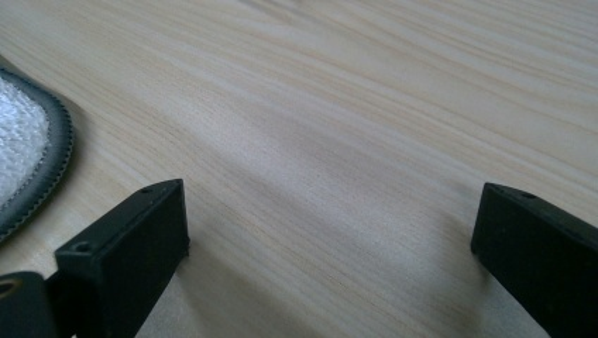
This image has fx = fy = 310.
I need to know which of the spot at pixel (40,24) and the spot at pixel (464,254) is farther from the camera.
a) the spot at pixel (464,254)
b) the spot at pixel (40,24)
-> b
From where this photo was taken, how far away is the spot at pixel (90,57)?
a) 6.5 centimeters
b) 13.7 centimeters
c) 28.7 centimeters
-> b
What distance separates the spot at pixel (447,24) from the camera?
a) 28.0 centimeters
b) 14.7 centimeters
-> b
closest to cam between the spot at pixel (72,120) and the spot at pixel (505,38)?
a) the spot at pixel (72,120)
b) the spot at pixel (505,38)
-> a
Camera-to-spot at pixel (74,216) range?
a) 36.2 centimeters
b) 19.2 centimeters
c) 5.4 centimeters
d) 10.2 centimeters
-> d
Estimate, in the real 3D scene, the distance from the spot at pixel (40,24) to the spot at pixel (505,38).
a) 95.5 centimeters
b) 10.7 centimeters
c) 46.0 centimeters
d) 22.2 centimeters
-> d
